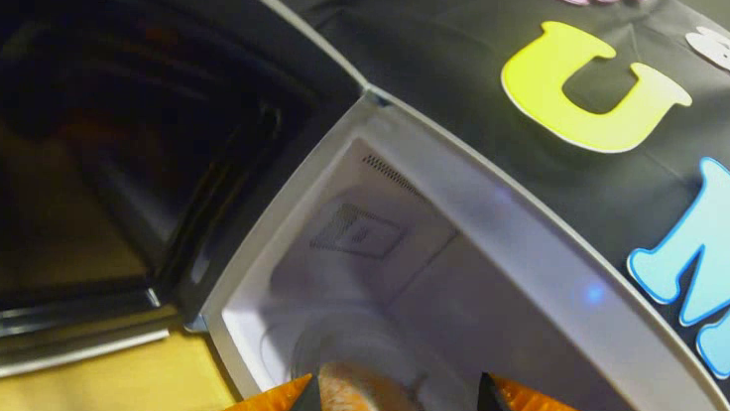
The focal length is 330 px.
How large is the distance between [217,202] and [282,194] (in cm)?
4.0

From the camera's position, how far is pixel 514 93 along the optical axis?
19.45 inches

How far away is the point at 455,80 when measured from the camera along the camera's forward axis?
1.879ft

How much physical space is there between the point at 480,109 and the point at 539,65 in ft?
0.54

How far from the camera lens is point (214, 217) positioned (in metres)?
0.18

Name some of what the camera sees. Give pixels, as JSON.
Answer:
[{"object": "microwave", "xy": [558, 262]}]

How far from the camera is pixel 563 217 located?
0.42m

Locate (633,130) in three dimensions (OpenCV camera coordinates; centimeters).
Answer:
(42.7, -16.4, 37.0)

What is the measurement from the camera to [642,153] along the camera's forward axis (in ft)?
1.22

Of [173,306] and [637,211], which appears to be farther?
[637,211]

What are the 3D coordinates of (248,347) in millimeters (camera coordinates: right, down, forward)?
(-84, 108, 189)

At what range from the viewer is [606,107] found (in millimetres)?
414

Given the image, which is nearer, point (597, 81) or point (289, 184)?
point (289, 184)

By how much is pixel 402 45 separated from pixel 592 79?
410 mm

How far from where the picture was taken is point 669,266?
0.990 feet

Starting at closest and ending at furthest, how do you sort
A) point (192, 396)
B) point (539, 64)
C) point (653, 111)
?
1. point (192, 396)
2. point (653, 111)
3. point (539, 64)

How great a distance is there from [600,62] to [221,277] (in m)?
0.71

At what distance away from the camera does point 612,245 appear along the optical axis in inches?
14.35
